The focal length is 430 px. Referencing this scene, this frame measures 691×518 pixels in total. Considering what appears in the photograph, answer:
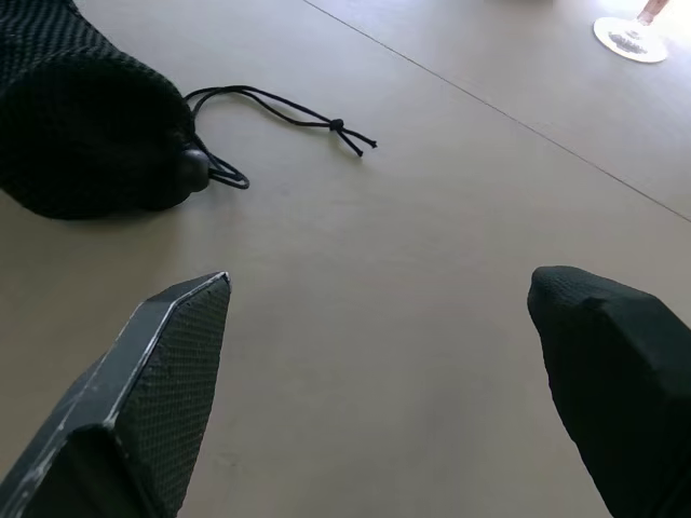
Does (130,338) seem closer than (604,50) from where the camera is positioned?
Yes

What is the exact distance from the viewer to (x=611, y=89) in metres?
0.35

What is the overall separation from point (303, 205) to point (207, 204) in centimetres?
4.4

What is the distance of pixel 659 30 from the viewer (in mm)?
404

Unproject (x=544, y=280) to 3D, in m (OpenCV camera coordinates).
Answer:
(0.044, 0.005, 0.091)

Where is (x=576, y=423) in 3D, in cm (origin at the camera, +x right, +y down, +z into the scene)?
(4.3, 3.1, 7.8)

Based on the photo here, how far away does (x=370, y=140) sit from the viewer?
0.787 ft

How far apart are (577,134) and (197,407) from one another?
311mm

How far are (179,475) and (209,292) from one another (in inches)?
1.35

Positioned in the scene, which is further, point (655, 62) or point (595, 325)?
point (655, 62)

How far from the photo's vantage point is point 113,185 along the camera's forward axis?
0.16m

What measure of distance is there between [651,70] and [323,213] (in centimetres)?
36.1

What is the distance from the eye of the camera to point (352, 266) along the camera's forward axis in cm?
18.8

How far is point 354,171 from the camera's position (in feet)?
0.74

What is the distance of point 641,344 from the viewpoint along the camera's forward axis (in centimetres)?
6.1

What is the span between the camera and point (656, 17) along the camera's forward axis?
410 mm

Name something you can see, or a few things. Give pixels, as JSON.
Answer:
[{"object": "pouch", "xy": [87, 120]}]

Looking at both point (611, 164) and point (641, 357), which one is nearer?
point (641, 357)
